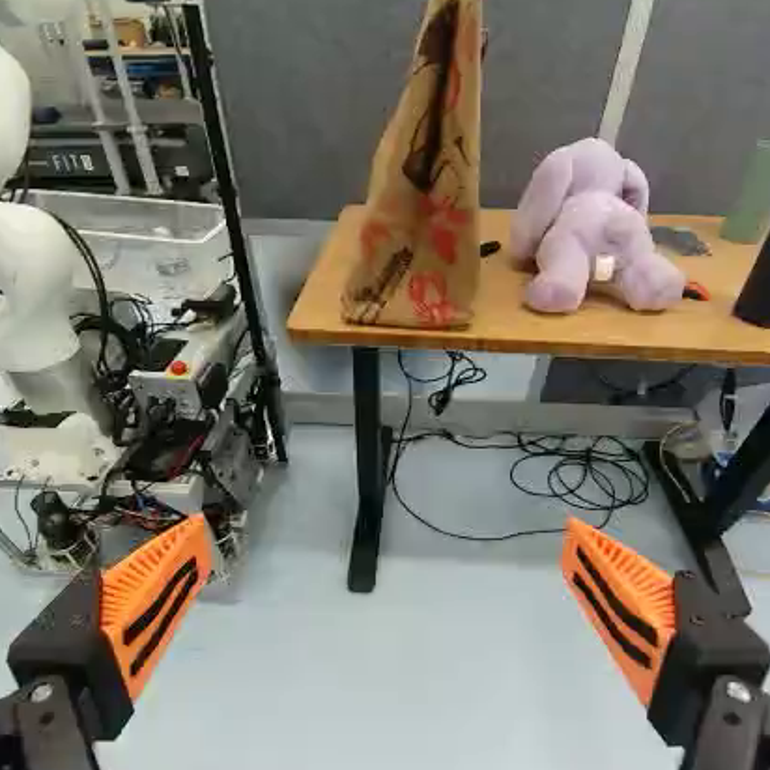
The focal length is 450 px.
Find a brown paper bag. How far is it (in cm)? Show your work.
Location: (415, 271)
Edge pixels: (376, 152), (477, 169)
Size in the image = √((477 − 376)² + (169 − 152)²) = 102 px
Actual size ≈ 11.8 cm
Depth = focal length × actual size ÷ size in the image = 450 × 11.8 ÷ 102 = 52.1 cm
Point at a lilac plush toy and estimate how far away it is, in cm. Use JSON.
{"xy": [582, 210], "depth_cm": 63.5}
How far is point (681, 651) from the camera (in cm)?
11.4
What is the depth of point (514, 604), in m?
1.03
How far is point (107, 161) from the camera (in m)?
2.71
